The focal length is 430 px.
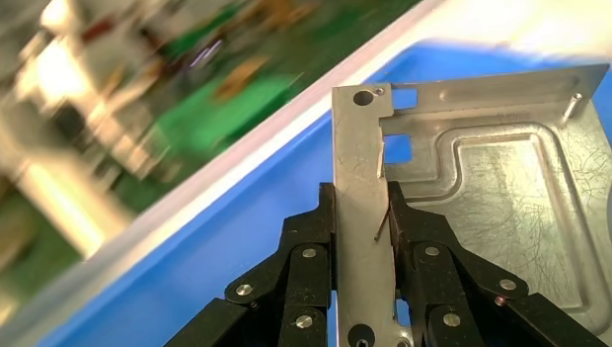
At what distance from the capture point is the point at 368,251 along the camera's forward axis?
143mm

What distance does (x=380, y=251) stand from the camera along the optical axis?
0.468ft

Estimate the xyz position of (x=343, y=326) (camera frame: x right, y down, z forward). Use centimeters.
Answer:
(1.2, 4.8, 13.2)

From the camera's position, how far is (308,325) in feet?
0.298

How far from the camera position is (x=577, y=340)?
82 mm

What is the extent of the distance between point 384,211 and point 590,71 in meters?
0.104

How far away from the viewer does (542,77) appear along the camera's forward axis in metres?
0.171

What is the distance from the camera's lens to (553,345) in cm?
8.1

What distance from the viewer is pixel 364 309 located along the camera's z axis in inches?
5.25

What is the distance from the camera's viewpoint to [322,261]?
0.375ft

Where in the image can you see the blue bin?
(206, 272)

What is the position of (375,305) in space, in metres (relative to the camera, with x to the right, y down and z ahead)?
(0.022, 0.042, 0.133)

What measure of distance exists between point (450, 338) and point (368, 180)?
0.079 meters
